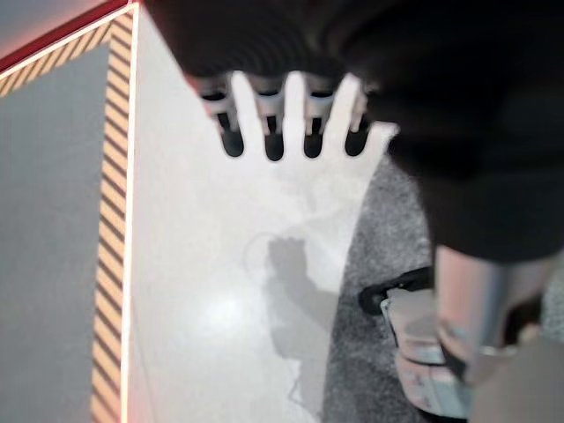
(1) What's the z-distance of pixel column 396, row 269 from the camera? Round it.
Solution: That's 59 centimeters.
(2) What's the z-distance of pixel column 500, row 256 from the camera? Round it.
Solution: That's 11 centimeters.
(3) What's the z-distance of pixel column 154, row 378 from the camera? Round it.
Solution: That's 70 centimeters.
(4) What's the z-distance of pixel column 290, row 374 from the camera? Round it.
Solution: That's 60 centimeters.
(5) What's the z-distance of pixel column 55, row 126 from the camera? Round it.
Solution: That's 98 centimeters.
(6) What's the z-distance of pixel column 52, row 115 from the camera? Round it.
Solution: That's 100 centimeters.
